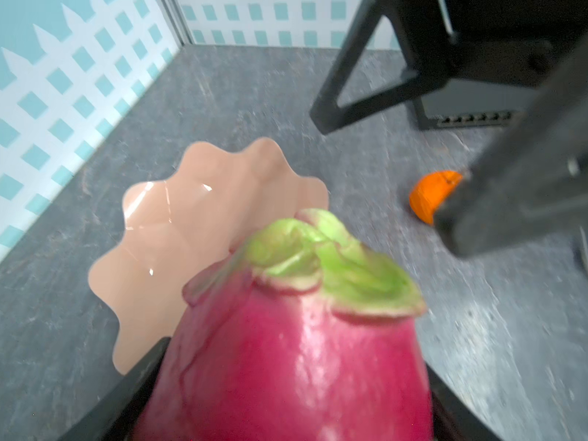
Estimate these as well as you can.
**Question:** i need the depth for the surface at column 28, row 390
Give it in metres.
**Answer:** Close to 0.259 metres.

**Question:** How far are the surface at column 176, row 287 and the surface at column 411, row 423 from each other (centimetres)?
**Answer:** roughly 27.5 centimetres

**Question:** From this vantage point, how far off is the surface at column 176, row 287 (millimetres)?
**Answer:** Around 279 millimetres.

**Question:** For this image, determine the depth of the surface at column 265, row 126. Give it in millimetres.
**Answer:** The surface at column 265, row 126 sits about 413 millimetres away.

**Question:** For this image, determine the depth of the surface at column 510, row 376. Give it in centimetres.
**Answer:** 22.5 centimetres, roughly.

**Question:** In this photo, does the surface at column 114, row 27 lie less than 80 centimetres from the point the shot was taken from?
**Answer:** yep

